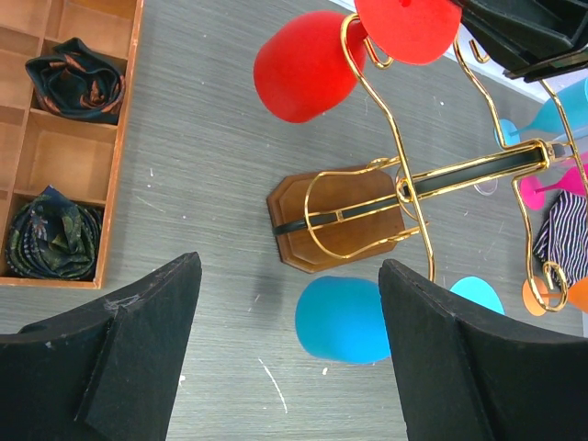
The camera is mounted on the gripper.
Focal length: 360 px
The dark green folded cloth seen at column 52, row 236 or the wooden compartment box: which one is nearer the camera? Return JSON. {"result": "dark green folded cloth"}
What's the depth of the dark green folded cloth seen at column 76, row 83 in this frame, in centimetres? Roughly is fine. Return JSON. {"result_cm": 37}
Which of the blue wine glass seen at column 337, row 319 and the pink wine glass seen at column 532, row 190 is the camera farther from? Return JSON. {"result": "pink wine glass"}
